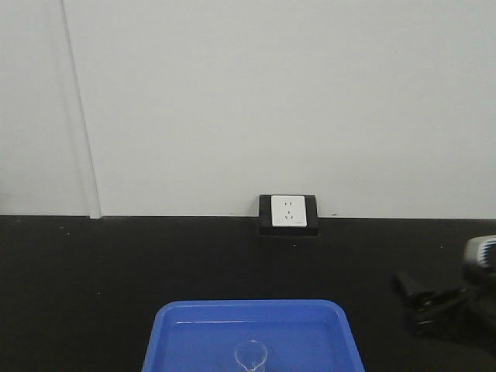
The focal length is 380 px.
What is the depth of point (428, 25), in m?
0.832
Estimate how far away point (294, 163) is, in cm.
96.4
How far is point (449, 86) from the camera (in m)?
0.880
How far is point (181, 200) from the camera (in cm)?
101.1
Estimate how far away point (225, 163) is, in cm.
96.6
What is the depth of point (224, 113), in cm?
91.3
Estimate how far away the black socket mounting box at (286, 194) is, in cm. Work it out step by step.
Endpoints: (259, 195), (314, 194)
Physical size ≈ 14.3 cm
Apparent size = √((314 − 259)² + (195 − 194)²) = 55 px
Depth = focal length × physical size / apparent size = 380 × 14.3 / 55 = 98.8 cm
